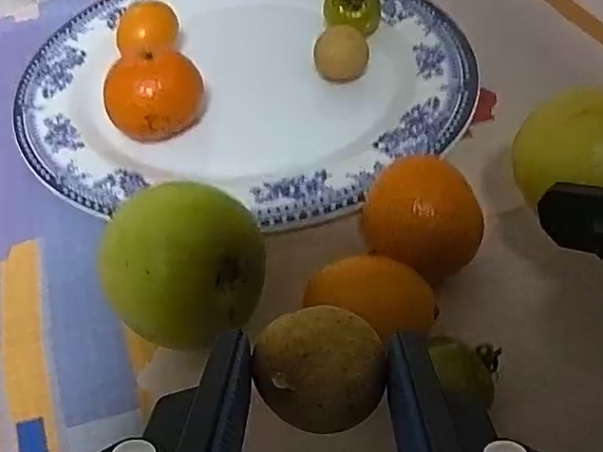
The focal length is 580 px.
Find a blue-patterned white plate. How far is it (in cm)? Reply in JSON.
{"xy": [295, 146], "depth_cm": 23.8}
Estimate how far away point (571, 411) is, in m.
0.158
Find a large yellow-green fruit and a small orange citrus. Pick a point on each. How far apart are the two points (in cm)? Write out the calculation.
Large yellow-green fruit: pixel (596, 138), depth ≈ 15.2 cm
Small orange citrus: pixel (422, 215), depth ≈ 17.4 cm
Difference across the image ≈ 5.3 cm
Depth difference = 17.4 − 15.2 = 2.2 cm
Total distance = √(difference across the image² + depth difference²) = √(5.3² + 2.2²) = 5.7 cm
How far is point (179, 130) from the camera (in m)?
0.244
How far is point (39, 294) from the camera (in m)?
0.188
